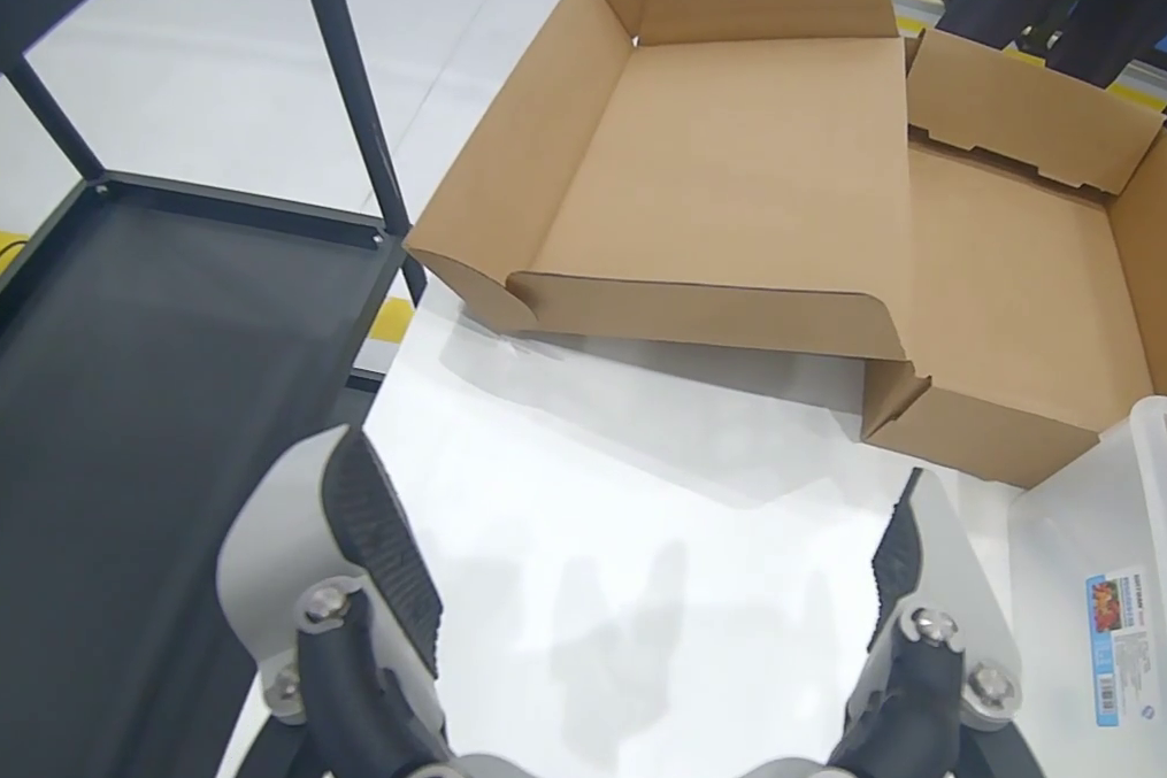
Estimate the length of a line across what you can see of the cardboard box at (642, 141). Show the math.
Physical size ≈ 24.7 cm
Opposite edges: (474, 131), (906, 158)
Size in the image = √((906 − 474)² + (158 − 131)²) = 433 px
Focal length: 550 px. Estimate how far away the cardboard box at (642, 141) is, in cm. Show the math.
Depth = focal length × physical size / size in the image = 550 × 24.7 / 433 = 31.4 cm
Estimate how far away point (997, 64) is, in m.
0.368
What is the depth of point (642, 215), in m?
0.332
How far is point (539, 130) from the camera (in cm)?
33.7
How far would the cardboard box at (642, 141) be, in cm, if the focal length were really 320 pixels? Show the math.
Depth = focal length × physical size / size in the image = 320 × 24.7 / 433 = 18.3 cm
